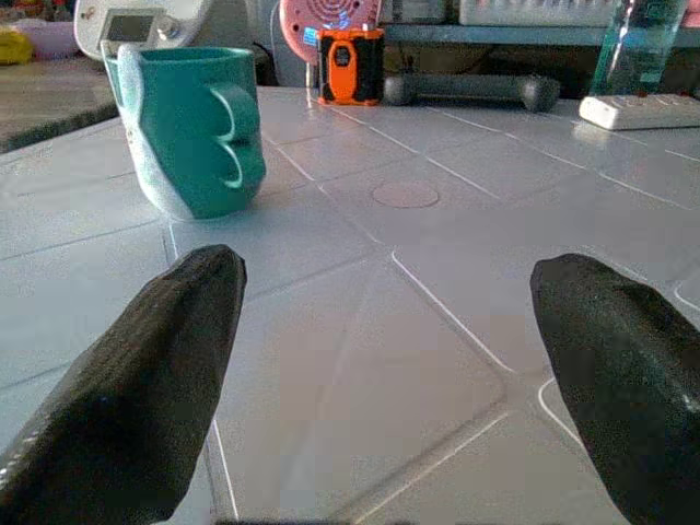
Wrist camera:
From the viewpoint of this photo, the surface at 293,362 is 162 mm away.
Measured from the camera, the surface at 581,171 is 344 mm away.
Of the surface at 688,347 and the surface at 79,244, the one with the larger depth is the surface at 79,244.
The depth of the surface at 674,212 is 280 mm.
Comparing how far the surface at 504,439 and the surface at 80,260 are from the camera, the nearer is the surface at 504,439.
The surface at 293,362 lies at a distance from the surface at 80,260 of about 140 mm.
